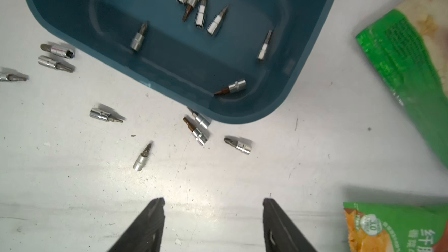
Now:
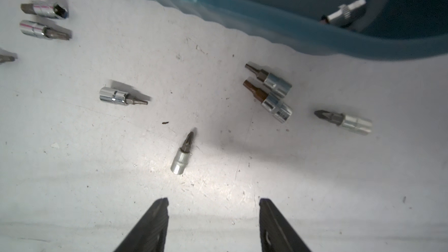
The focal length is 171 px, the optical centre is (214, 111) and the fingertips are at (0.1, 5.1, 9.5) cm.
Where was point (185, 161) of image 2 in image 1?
[143, 162]
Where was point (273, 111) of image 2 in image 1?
[198, 137]
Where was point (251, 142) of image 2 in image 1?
[187, 154]
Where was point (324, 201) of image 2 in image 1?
[227, 194]
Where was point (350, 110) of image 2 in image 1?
[242, 139]
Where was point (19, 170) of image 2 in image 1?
[11, 161]
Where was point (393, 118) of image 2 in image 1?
[263, 146]
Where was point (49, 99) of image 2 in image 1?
[49, 110]
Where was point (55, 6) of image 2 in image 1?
[67, 51]
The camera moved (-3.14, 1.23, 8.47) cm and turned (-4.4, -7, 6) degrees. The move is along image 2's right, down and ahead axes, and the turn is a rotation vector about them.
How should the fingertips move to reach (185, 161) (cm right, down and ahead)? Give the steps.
Match in image 1: (143, 162)
Lens distortion: small
With the camera's turn undone = (143, 162) rotated by (4.4, 7, -6) degrees = (172, 152)
Shift in x = 172 - 185 = -13 px
Pixels from centre = 172 - 214 = -42 px
Depth = (focal length * move right - pixels from centre * move ahead) / shift = (171 * (-3.14) - (-42) * 8.47) / (-13) = (-536.94 - (-355.74)) / (-13) = -181.2 / (-13) = 13.9 cm
Right of the camera ≈ -2.4 cm
Down from the camera ≈ 3.8 cm
Offset = (right, down, depth) - fingertips = (-2.4, 3.8, 13.9) - (0.1, 5.1, 9.5) = (-2.5, -1.3, 4.4) cm
Would closing now pinch that exact spot? no
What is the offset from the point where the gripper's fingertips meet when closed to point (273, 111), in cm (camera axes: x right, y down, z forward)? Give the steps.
Match in image 1: (198, 137)
Lens distortion: small
With the camera's turn undone = (198, 137) rotated by (4.4, 7, -6) degrees = (221, 124)
Shift in x = 221 - 273 = -52 px
Pixels from centre = 221 - 214 = 7 px
Depth = (focal length * move right - pixels from centre * move ahead) / shift = (171 * (-3.14) - 7 * 8.47) / (-52) = (-536.94 - 59.29) / (-52) = -596.23 / (-52) = 11.5 cm
Right of the camera = (x - centre x) * depth / focal length = (273 - 214) * 11.5 / 171 = 4.0 cm
Down from the camera = (y - centre y) * depth / focal length = (111 - 111) * 11.5 / 171 = 0.0 cm
Offset = (right, down, depth) - fingertips = (4.0, 0.0, 11.5) - (0.1, 5.1, 9.5) = (3.9, -5.1, 2.0) cm
Would closing now pinch that exact spot? no
